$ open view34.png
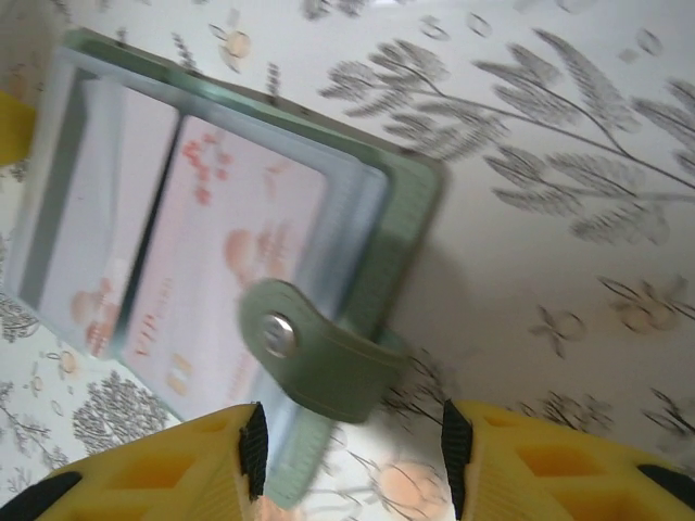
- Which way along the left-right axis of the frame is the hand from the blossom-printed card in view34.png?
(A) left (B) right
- (B)
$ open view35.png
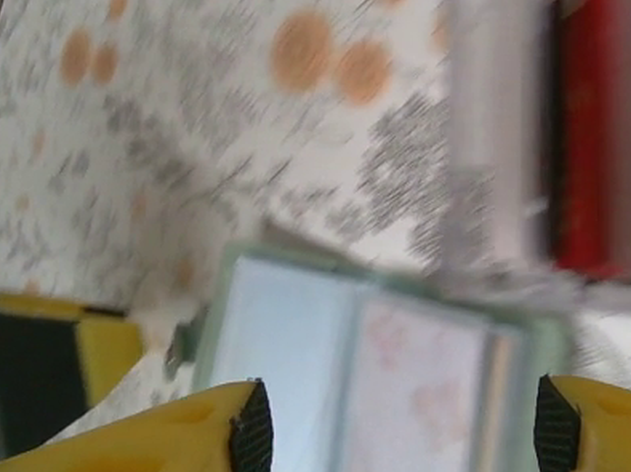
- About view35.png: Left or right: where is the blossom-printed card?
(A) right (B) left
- (A)
